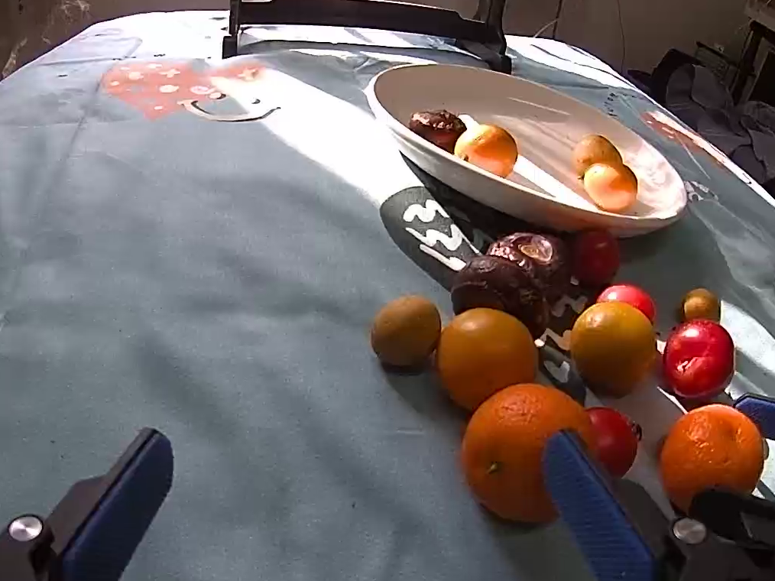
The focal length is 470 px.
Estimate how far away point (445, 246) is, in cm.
24.7
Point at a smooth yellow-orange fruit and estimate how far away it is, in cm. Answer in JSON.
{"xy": [485, 146], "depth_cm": 26.3}
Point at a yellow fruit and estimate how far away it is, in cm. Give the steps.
Pixel: (404, 332)
Opposite edges: (394, 366), (415, 296)
Size in the image = √((415 − 394)² + (366 − 296)²) = 73 px
Actual size ≈ 2.8 cm
Depth = focal length × actual size ÷ size in the image = 470 × 2.8 ÷ 73 = 18.0 cm
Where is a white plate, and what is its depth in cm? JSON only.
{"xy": [545, 121], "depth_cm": 40.3}
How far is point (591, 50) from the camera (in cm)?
114.7
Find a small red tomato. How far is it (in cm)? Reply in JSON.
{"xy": [638, 294], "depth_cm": 20.0}
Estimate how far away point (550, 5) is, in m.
1.048
